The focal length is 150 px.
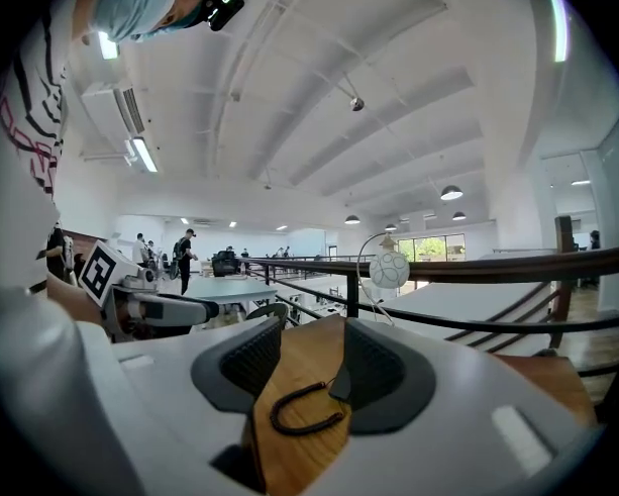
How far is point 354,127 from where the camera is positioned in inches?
109.62

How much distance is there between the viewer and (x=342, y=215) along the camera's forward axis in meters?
5.952

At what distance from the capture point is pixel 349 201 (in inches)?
232.97

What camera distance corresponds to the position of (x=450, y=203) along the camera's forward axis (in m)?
4.304

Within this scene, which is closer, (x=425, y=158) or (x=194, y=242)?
(x=425, y=158)

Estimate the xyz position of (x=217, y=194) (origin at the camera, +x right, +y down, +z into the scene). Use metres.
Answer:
(-2.768, -1.607, 4.081)

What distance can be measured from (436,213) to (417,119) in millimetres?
3984

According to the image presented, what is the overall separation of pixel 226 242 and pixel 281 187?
2.717 meters

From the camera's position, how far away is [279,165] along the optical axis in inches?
160.56

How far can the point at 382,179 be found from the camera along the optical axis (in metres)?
4.468

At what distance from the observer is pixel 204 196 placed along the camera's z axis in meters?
3.918

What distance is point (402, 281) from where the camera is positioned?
1.426 ft

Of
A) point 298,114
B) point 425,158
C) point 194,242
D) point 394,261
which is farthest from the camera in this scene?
point 194,242

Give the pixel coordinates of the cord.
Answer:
[277, 415]

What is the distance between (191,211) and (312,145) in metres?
3.868

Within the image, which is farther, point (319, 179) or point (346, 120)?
point (319, 179)

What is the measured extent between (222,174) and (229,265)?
3.188m

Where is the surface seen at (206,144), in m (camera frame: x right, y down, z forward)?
(-2.417, -2.407, 2.785)
